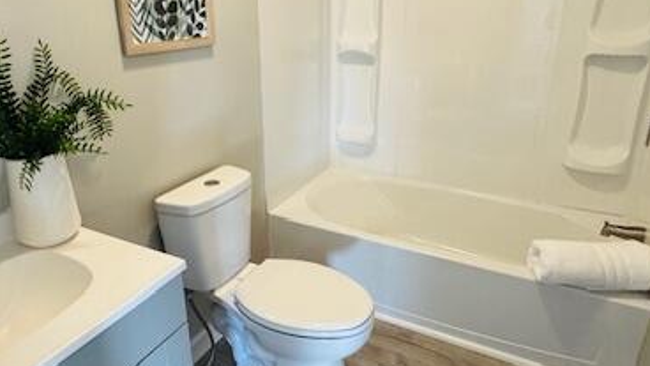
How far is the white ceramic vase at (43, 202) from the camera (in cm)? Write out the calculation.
Opposite edges: (41, 159), (51, 247)
Physical size ≈ 20.8 cm
Size in pixels = √((51 − 41)² + (247 − 159)²) = 89 px
Focal length ≈ 460 px
Depth = focal length × physical size ÷ size in pixels = 460 × 20.8 ÷ 89 = 107.5 cm
